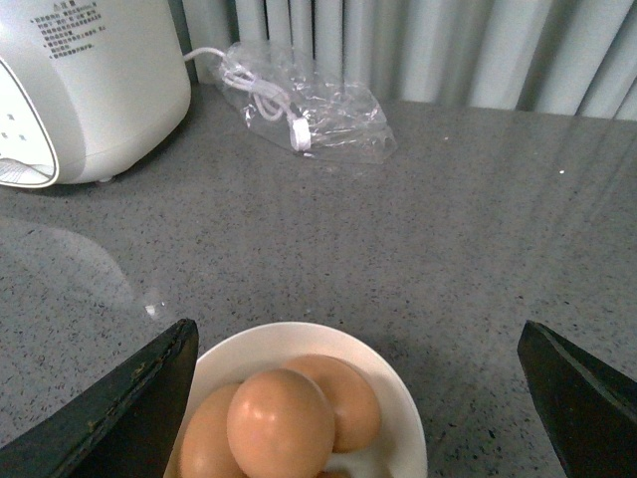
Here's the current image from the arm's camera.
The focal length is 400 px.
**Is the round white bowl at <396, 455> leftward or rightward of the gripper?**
Right.

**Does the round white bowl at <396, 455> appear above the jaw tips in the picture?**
No.

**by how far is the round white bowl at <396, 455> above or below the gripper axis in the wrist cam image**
4.0 inches down.

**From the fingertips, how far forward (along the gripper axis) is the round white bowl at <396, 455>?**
About 1.2 inches.

